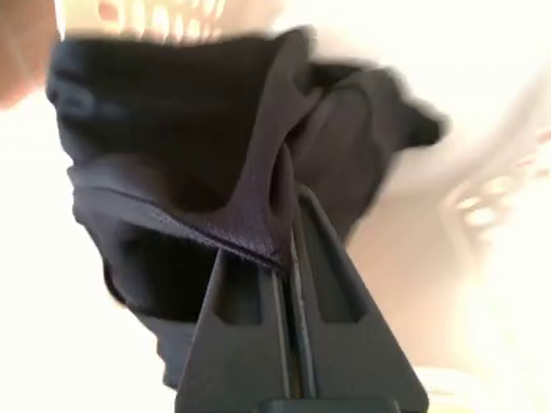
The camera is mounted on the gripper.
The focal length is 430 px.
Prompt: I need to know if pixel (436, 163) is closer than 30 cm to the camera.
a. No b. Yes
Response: a. No

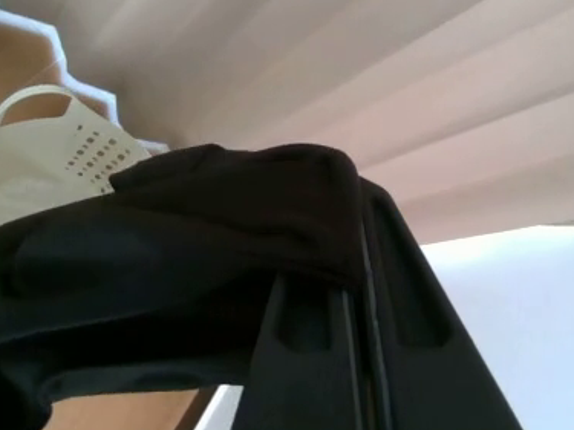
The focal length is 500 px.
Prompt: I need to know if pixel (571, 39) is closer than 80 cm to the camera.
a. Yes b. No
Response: a. Yes

